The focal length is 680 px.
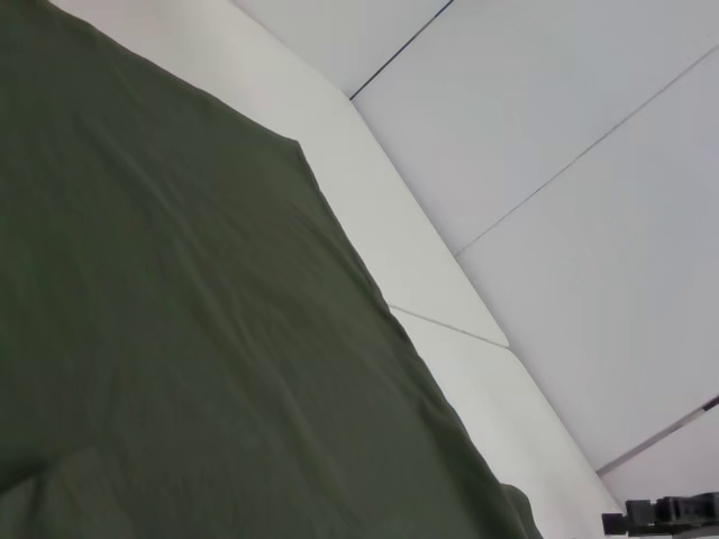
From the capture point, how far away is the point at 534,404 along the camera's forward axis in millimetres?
893

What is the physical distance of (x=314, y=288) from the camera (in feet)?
1.87

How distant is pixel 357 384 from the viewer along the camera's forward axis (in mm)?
518

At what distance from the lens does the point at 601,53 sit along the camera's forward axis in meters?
1.04

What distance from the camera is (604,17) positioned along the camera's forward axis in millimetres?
1046

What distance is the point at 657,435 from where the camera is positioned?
0.88 metres

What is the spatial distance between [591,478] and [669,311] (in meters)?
0.24

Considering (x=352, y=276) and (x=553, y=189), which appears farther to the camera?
(x=553, y=189)

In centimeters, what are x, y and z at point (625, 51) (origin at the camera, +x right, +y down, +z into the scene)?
(40.3, -32.9, 101.9)

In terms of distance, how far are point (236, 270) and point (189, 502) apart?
205 millimetres

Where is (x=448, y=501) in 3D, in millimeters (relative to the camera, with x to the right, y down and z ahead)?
(71, 168, 507)

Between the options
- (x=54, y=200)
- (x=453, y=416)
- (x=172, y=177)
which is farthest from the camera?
(x=453, y=416)

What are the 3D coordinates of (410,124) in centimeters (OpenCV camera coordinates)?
(10.2, -26.1, 119.4)

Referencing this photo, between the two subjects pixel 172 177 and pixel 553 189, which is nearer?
pixel 172 177

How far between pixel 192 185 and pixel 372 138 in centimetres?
69.6

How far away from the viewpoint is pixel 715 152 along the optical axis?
924 mm

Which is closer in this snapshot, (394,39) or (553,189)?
(553,189)

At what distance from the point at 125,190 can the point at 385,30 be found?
85.1 centimetres

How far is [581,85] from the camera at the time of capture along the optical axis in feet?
3.42

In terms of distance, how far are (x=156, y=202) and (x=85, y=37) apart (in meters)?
0.17

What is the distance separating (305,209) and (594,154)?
1.761 ft

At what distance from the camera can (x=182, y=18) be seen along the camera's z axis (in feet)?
2.55

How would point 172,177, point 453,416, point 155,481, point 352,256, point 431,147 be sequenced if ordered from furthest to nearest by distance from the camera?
point 431,147 > point 352,256 > point 453,416 > point 172,177 > point 155,481
